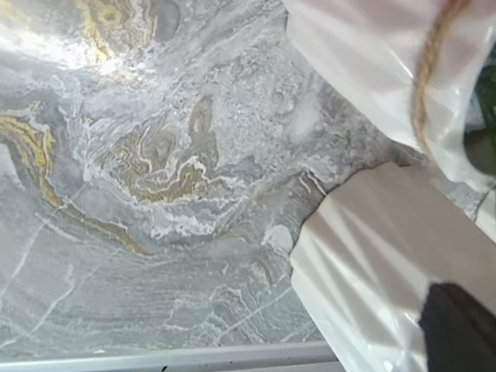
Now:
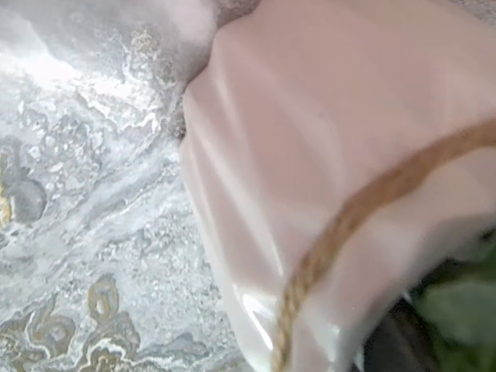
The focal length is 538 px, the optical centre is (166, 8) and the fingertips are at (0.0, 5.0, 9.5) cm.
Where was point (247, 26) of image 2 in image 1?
out of view
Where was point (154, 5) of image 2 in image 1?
out of view
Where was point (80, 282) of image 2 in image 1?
[187, 100]
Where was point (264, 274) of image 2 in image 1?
[414, 18]
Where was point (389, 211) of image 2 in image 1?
out of view
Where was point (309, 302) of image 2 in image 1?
[457, 20]
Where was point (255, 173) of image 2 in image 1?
out of view
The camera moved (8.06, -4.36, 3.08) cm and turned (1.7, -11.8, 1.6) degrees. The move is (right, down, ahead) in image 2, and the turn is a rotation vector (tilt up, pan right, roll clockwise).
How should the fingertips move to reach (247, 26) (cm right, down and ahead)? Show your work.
Same point in image 1: out of view, so can't triangulate
Depth ≈ 14.1 cm
Right of the camera = (x - centre x) · depth / focal length = (247 - 166) · 14.1 / 538 = 2.1 cm
Down from the camera = (y - centre y) · depth / focal length = (26 - 8) · 14.1 / 538 = 0.5 cm
Offset = (right, down, depth) - fingertips = (2.1, 0.5, 14.1) - (0.0, 5.0, 9.5) = (2.1, -4.5, 4.6) cm
Between the fingers? no
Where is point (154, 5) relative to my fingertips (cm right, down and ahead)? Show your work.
Same point in image 1: out of view, so can't triangulate
Depth ≈ 14.4 cm
Right of the camera = (x - centre x) · depth / focal length = (154 - 166) · 14.4 / 538 = -0.3 cm
Down from the camera = (y - centre y) · depth / focal length = (5 - 8) · 14.4 / 538 = -0.1 cm
Offset = (right, down, depth) - fingertips = (-0.3, -0.1, 14.4) - (0.0, 5.0, 9.5) = (-0.3, -5.1, 4.9) cm
Between the fingers? no
